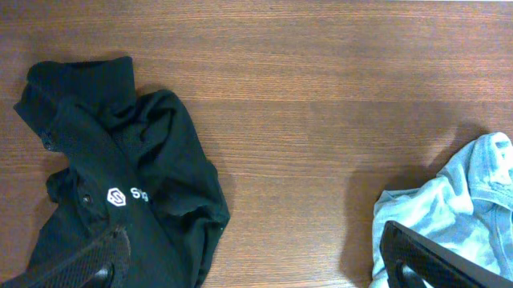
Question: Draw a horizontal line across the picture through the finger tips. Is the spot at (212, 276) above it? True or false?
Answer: false

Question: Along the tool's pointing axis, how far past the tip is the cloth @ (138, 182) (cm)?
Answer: 17.1 cm

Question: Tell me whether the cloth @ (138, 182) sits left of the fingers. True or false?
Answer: true

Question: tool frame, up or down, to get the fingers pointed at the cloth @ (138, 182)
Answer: down

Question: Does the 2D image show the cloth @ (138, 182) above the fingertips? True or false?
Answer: true

